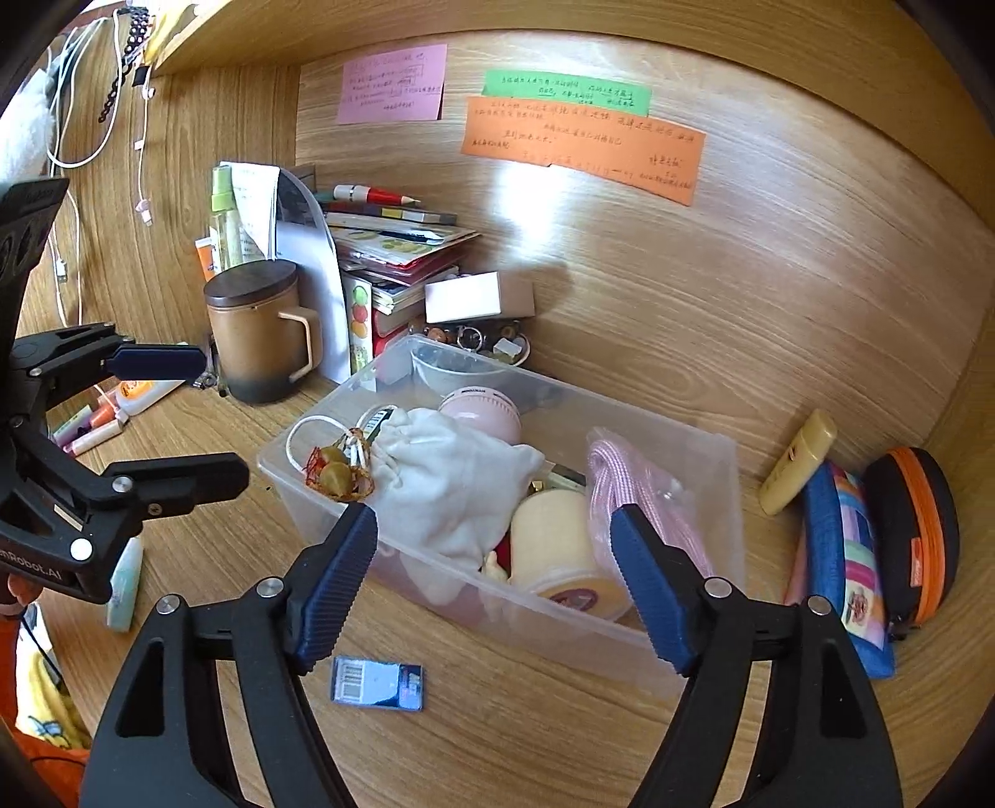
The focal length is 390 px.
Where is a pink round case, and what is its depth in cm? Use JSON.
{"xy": [482, 414], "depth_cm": 24.8}
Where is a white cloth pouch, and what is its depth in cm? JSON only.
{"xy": [447, 478], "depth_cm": 18.8}
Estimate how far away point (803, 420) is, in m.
0.266
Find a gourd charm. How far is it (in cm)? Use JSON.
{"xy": [335, 476], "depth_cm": 17.9}
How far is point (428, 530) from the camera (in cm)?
18.7
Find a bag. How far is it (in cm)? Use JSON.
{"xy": [628, 490], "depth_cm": 17.4}
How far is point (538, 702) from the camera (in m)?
0.164
